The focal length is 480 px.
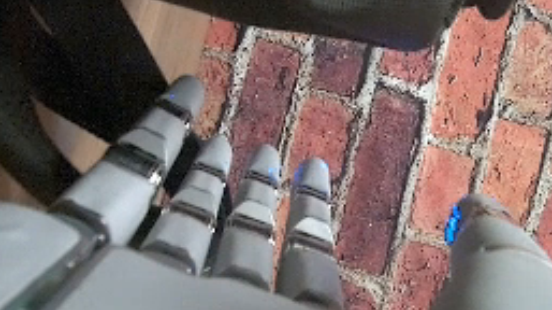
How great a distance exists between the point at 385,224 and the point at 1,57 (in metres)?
0.441

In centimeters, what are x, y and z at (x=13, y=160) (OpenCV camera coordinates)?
(-8.5, 0.2, 15.7)

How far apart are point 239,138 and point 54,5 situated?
0.365 meters

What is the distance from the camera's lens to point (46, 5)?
0.521 ft

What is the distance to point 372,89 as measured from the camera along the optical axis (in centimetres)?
52.4

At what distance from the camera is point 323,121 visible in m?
0.524

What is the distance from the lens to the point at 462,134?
20.53 inches

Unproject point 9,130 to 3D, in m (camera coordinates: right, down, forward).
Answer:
(-0.082, -0.007, 0.149)

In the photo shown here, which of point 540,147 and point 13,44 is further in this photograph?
point 540,147

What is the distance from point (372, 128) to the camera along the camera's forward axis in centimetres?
52.3

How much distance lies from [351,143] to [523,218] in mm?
204

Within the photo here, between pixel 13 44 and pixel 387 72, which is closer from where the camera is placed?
pixel 13 44

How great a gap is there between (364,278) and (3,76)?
1.455ft

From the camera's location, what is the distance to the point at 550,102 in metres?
0.519

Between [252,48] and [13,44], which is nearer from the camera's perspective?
[13,44]

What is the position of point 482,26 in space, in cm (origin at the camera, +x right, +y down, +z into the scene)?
(22.7, -12.9, 52.4)

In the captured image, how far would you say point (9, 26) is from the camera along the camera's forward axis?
6.01 inches

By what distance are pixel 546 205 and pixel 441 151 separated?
12.8cm

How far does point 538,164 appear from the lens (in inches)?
20.41

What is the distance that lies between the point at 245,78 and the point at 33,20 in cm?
36.8

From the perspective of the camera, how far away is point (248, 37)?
1.725 feet
